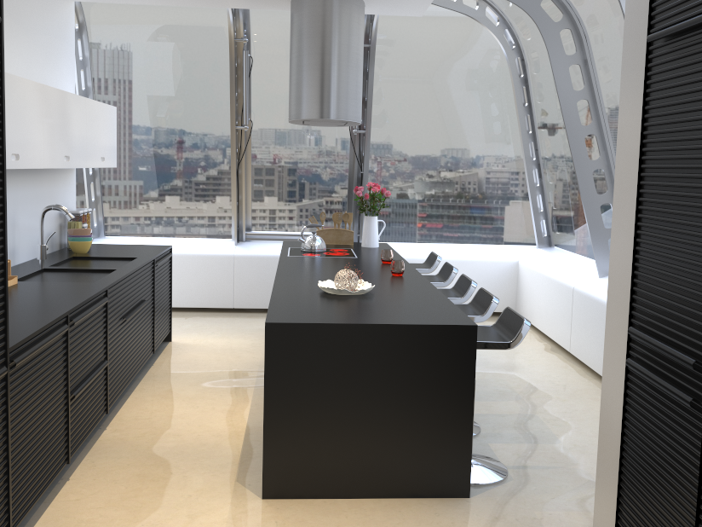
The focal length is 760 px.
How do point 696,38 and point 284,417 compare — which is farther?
point 284,417

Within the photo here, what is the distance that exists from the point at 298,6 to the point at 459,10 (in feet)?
5.92

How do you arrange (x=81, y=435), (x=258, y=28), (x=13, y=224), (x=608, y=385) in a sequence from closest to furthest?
1. (x=608, y=385)
2. (x=81, y=435)
3. (x=13, y=224)
4. (x=258, y=28)

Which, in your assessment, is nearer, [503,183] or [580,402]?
[580,402]

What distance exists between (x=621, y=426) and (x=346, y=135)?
5.60m

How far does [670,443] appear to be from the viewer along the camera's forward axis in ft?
8.39

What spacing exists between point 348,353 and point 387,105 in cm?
487

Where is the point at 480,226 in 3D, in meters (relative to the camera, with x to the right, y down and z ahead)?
(1.48, -0.42, 8.57)

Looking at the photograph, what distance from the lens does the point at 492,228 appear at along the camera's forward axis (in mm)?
8598

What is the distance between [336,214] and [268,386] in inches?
145

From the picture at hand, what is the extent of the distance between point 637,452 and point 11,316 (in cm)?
276

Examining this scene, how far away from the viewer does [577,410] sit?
510 centimetres

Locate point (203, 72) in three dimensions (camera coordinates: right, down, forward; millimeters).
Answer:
(-1517, -1964, 7720)

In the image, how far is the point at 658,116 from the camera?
2.68 m

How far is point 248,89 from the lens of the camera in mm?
7544

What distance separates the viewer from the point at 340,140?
8087 mm

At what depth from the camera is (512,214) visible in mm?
8538

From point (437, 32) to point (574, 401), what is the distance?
4082mm

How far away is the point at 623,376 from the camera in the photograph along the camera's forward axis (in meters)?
2.97

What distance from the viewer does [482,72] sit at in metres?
7.87

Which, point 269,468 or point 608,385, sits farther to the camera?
point 269,468

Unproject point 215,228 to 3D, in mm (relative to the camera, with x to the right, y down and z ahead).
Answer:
(-1511, -386, 8419)

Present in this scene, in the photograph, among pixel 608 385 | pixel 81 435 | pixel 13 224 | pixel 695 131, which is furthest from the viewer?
pixel 13 224
